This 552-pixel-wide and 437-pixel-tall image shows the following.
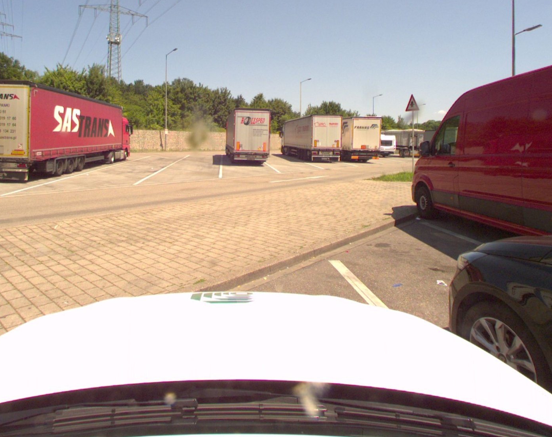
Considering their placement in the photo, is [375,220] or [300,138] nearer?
[375,220]

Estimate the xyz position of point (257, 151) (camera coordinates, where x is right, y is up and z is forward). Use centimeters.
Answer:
(-142, 460, 2650)

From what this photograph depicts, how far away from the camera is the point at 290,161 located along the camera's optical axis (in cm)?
3370

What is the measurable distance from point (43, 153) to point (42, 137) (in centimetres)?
70

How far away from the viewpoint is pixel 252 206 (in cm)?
895

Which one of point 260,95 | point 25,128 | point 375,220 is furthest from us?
point 260,95

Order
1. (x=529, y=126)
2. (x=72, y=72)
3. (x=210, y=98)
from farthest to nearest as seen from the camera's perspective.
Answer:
1. (x=210, y=98)
2. (x=72, y=72)
3. (x=529, y=126)

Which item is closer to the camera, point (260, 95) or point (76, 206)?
point (76, 206)

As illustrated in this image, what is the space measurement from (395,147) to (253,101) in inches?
1227

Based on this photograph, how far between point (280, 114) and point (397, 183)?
57.2 metres

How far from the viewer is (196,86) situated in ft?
177

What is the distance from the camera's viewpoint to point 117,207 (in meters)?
9.03

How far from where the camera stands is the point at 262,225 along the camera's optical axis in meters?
7.16

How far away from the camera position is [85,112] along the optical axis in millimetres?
18889

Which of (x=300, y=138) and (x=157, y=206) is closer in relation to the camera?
(x=157, y=206)

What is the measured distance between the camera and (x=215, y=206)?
8.79 meters

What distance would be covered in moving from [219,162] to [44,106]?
15556 millimetres

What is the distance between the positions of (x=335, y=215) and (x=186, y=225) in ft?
10.5

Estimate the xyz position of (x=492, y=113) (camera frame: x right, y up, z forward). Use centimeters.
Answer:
(326, 162, 629)

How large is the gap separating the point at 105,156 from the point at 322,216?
20.2 meters

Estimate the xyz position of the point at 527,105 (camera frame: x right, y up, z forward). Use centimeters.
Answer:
(332, 153, 556)

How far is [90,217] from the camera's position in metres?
6.97

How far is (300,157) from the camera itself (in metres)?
37.1
